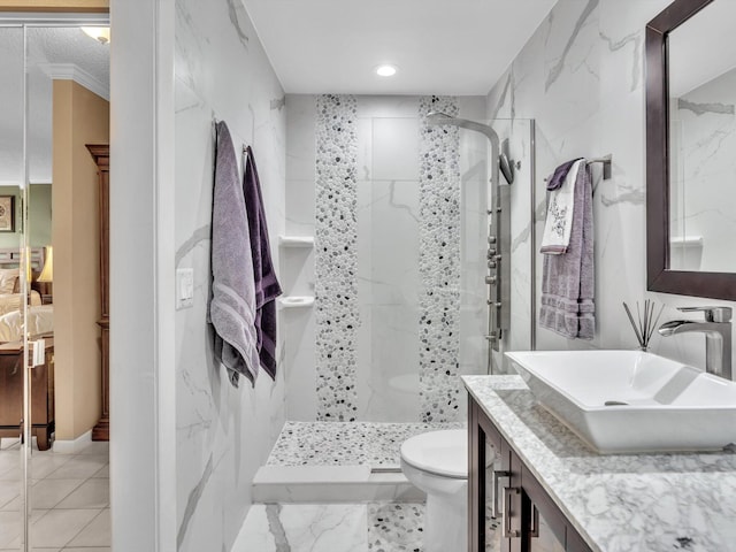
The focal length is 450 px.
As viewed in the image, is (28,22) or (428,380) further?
(428,380)

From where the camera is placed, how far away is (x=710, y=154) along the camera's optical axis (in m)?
1.19

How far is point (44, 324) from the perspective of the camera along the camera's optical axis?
164 centimetres

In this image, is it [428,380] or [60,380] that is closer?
[60,380]

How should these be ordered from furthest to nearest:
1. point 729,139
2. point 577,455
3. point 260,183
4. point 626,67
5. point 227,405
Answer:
1. point 260,183
2. point 227,405
3. point 626,67
4. point 729,139
5. point 577,455

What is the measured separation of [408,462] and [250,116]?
1.81 m

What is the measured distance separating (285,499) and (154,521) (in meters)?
1.19

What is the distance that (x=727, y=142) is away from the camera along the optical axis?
113cm

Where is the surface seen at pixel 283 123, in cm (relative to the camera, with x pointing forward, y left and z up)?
(311, 59, 106)

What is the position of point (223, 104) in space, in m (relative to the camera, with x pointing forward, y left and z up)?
(1.85, 0.60, 0.71)

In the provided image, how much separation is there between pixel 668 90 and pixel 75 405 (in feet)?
7.31

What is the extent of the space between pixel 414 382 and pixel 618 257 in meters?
1.34

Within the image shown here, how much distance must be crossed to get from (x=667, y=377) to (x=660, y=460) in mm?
395

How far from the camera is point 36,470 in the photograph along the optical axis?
5.38 ft

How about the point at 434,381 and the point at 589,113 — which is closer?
the point at 589,113

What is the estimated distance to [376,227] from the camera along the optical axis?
2625mm

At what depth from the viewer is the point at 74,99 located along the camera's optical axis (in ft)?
5.36

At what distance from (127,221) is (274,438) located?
191cm

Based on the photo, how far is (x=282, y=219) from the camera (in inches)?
121

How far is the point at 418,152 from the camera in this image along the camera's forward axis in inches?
97.9

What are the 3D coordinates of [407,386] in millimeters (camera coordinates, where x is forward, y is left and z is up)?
(2611, -231, -646)

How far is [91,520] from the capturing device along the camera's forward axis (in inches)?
65.4

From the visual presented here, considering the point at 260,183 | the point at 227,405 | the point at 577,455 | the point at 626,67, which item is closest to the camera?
the point at 577,455
